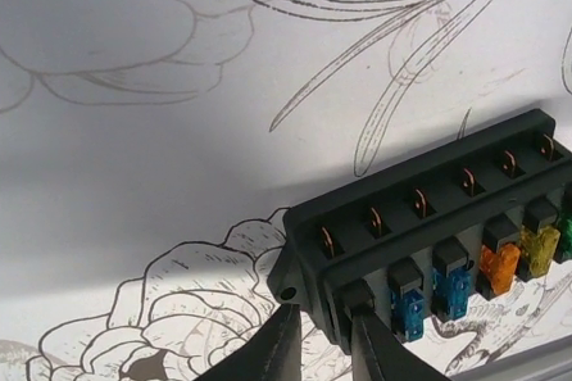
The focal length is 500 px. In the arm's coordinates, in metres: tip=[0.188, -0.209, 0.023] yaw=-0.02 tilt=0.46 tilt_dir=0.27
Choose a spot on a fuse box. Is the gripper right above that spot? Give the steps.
Fuse box: at (432, 221)
Where the gripper would land: (307, 311)
Error right in the image: about 0.039 m
Error up in the image: about 0.025 m
Image right, in the arm's axes = (cos(yaw), sin(yaw)) = (cos(-0.02), sin(-0.02)) = (1.000, -0.020)
Image up, in the arm's axes = (-sin(yaw), cos(yaw)) = (0.020, 1.000)
Move = error right * image right + error up * image up = 0.039 * (1.000, -0.020) + 0.025 * (0.020, 1.000) = (0.040, 0.024) m
New position = tip + move = (0.188, -0.209) + (0.040, 0.024) = (0.228, -0.185) m
Distance to move = sqrt(0.040^2 + 0.024^2) = 0.047 m
Lined up (within 0.02 m)? 0.047 >= 0.02, so no
